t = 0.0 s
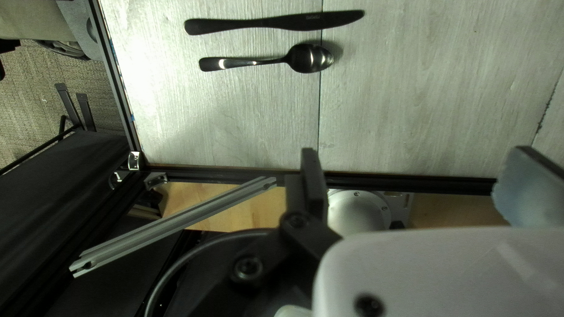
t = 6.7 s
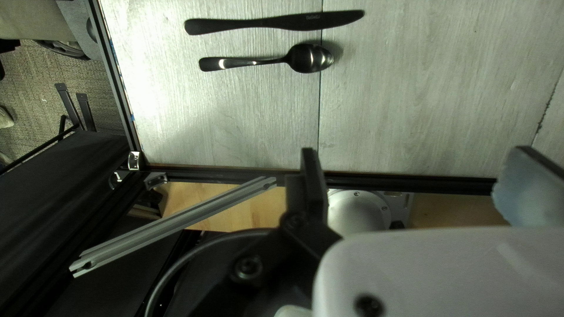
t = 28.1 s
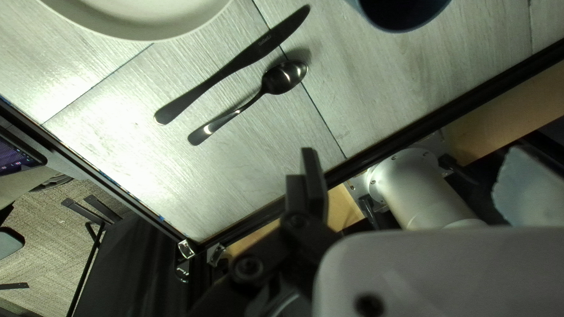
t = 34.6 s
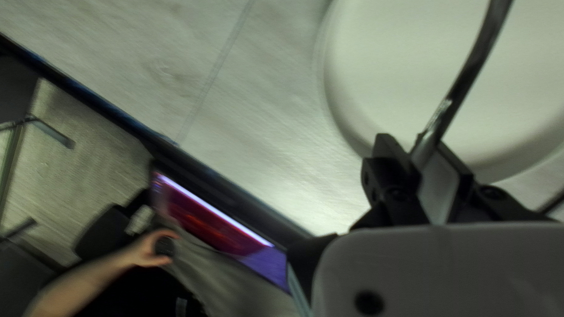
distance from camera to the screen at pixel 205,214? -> 44.8 cm
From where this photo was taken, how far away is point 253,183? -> 40.7 cm
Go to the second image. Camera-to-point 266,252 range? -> 10.2 cm
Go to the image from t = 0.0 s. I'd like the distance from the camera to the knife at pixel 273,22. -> 42.2 cm
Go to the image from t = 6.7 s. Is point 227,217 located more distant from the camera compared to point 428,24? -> Yes
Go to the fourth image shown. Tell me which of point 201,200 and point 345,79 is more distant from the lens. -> Point 201,200
